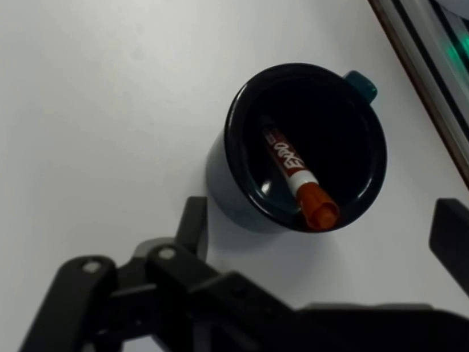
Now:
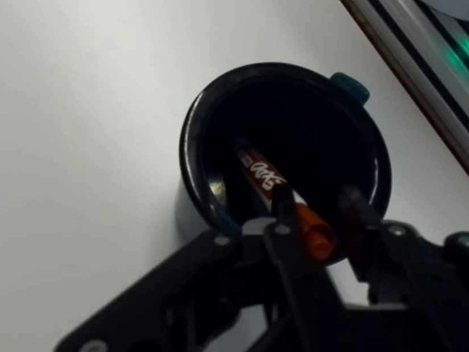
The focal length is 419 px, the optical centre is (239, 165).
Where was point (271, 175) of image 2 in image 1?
[291, 156]
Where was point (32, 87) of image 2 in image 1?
[88, 55]
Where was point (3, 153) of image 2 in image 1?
[66, 113]
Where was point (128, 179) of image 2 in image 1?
[168, 142]
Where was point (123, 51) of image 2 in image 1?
[166, 26]
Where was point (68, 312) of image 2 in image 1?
[120, 246]
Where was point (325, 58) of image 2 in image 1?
[342, 46]
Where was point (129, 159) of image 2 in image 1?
[170, 125]
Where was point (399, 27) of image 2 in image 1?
[410, 20]
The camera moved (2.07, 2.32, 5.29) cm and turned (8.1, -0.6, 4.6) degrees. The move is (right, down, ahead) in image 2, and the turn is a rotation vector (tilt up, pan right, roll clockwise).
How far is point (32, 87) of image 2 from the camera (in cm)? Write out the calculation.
In image 1: (88, 55)
Lens distortion: small
Corrected for the turn = (88, 55) rotated by (-8.1, 0.6, -4.6) degrees = (91, 128)
Parallax in x = 91 - 32 = 59 px
Pixels from centre = 91 - 239 = -148 px
Depth = (focal length * move right - pixels from centre * move ahead) / parallax = (419 * 2.07 - (-148) * 5.29) / 59 = (867.33 - (-782.92)) / 59 = 1650.25 / 59 = 28.0 cm
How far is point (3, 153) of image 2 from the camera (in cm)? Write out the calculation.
In image 1: (66, 113)
Lens distortion: small
Corrected for the turn = (66, 113) rotated by (-8.1, 0.6, -4.6) degrees = (71, 186)
Parallax in x = 71 - 3 = 68 px
Pixels from centre = 71 - 239 = -168 px
Depth = (focal length * move right - pixels from centre * move ahead) / parallax = (419 * 2.07 - (-168) * 5.29) / 68 = (867.33 - (-888.72)) / 68 = 1756.05 / 68 = 25.8 cm
